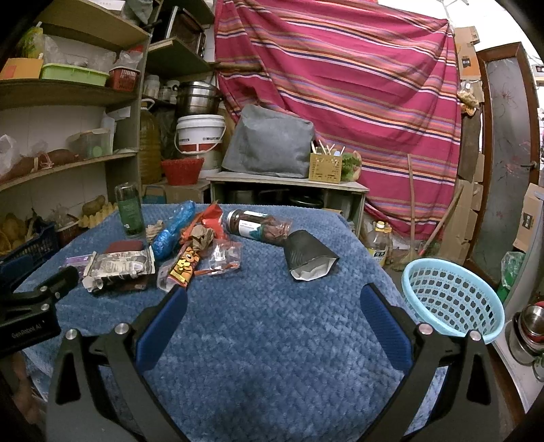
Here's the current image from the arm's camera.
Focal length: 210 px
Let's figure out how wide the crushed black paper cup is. 0.087 m
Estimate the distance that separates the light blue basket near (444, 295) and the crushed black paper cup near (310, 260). 0.369 m
